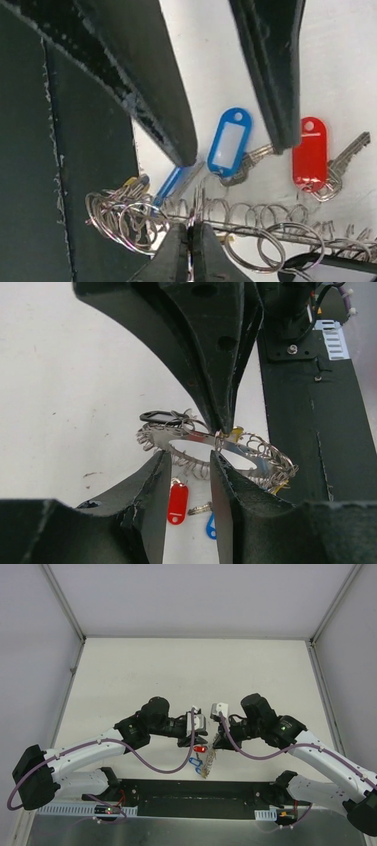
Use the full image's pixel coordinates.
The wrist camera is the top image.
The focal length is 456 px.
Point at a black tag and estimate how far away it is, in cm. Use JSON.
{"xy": [338, 278], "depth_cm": 16.3}
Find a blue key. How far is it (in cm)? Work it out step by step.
Pixel: (230, 142)
Opposite edges: (220, 176), (240, 108)
Size in the image = sqrt((240 - 220)^2 + (176 - 108)^2) = 71 px
True size: about 4.9 cm
Depth = focal length * true size / size in the image = 456 * 4.9 / 71 = 31.5 cm
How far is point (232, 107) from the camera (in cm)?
30.6
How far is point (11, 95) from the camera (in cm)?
34.9
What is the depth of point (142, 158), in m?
0.319
